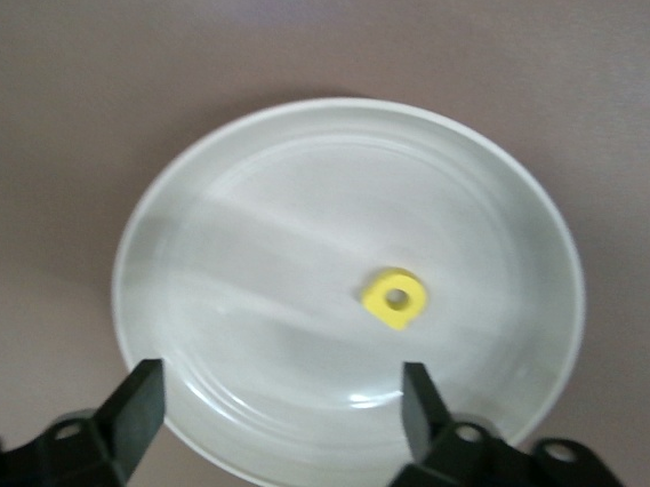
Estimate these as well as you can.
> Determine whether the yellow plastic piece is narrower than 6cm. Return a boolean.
true
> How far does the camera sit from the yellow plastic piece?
The z-distance from the camera to the yellow plastic piece is 20.2cm.
